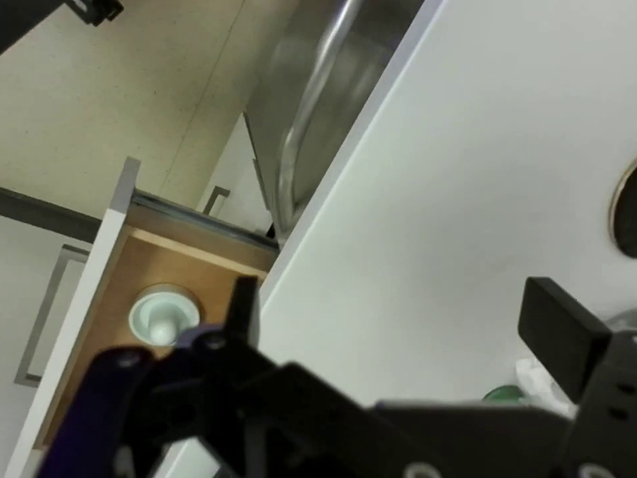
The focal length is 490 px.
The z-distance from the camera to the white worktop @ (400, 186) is 20.7 in.
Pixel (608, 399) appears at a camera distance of 3.6 in.
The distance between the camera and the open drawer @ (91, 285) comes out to 21.4 in.
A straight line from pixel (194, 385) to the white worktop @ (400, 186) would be 17.3 in long.
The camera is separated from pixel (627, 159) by 22.3 in.
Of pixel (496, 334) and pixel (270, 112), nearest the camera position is pixel (496, 334).
